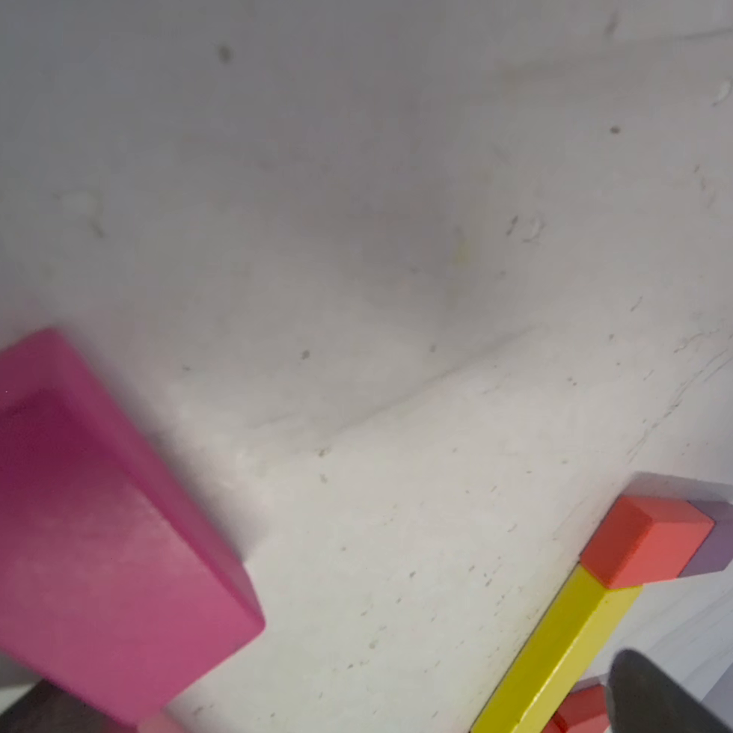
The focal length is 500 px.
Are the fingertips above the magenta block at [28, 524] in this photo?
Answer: No.
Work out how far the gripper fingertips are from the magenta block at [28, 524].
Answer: 6.4 centimeters.
